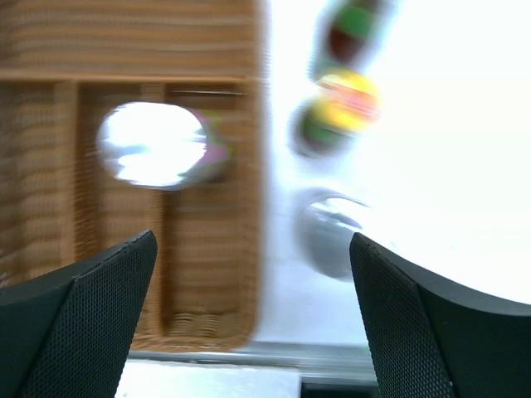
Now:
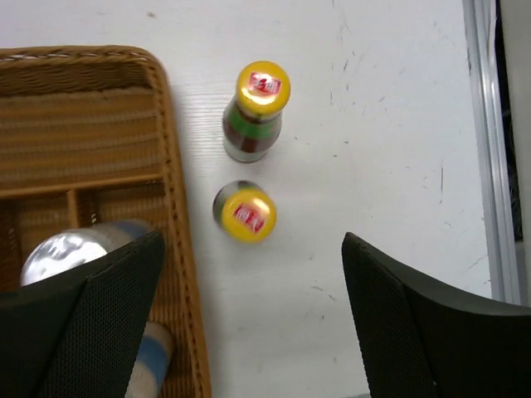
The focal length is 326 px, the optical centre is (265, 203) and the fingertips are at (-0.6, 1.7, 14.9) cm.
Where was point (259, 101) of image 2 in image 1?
out of view
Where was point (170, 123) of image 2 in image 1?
[257, 28]
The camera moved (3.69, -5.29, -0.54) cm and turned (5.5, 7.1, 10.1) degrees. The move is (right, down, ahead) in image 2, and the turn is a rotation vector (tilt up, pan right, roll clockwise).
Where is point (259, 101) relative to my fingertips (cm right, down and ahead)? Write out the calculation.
Match in image 1: out of view, so can't triangulate
Depth ≈ 19.4 cm
Right of the camera = (x − centre x) × depth ÷ focal length = (259 − 265) × 19.4 ÷ 326 = -0.4 cm
Down from the camera = (y − centre y) × depth ÷ focal length = (101 − 203) × 19.4 ÷ 326 = -6.1 cm
Offset = (right, down, depth) − fingertips = (-0.4, -6.1, 19.4) − (-0.6, 1.7, 14.9) = (0.2, -7.8, 4.5) cm
Between the fingers? no
